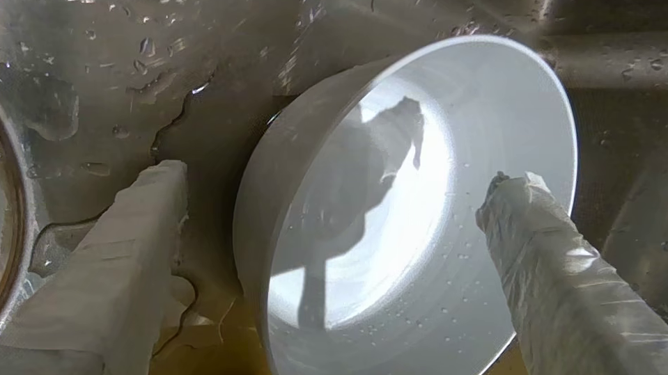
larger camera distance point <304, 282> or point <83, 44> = point <304, 282>
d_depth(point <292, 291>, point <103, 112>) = 5.0 centimeters
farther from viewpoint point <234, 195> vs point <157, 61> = point <234, 195>
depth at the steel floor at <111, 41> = 11.4 centimeters
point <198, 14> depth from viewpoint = 12.5 centimeters
